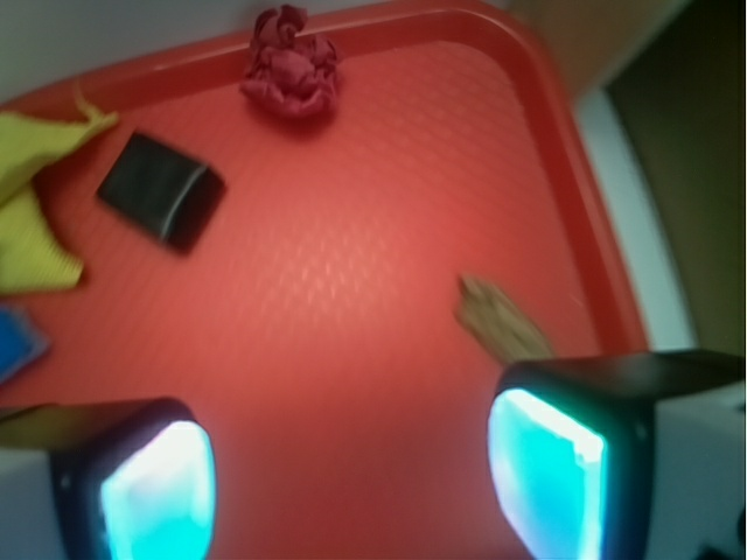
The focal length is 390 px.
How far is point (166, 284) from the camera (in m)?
0.184
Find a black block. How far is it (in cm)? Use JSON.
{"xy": [167, 191], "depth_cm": 16.8}
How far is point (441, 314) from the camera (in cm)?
18.6
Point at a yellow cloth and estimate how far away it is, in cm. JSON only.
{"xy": [35, 263], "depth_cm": 16.8}
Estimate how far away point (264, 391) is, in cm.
17.8
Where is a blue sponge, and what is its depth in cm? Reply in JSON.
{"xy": [21, 343], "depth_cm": 16.8}
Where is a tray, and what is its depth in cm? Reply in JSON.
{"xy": [307, 335], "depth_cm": 18.3}
